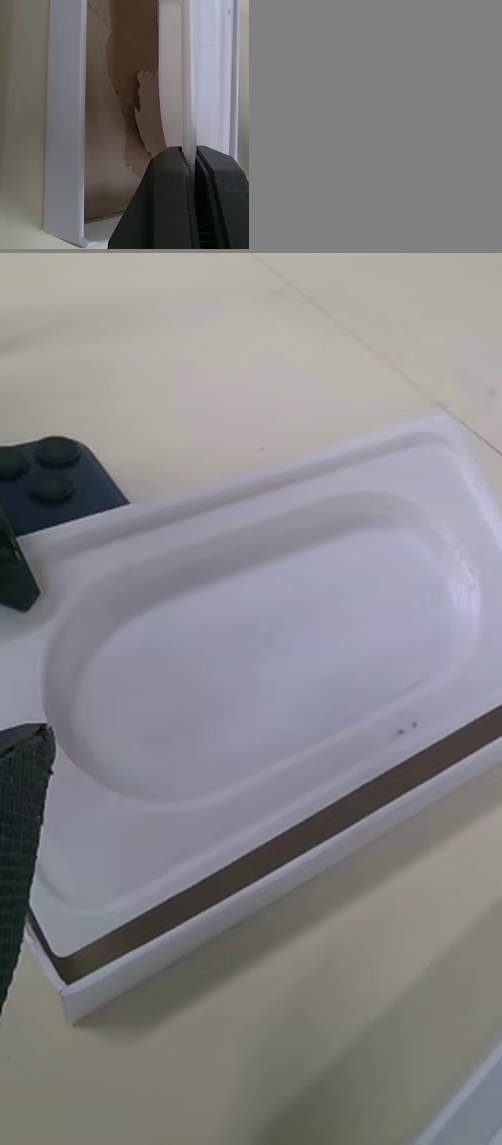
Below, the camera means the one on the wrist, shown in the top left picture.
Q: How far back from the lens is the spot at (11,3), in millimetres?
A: 118 mm
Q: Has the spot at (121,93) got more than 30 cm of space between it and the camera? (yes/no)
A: no
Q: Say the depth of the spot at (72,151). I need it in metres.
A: 0.117 m
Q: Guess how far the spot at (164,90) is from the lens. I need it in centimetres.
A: 11.6 cm
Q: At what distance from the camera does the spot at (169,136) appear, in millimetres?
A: 114 mm
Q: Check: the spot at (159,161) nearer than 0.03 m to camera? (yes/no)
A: no
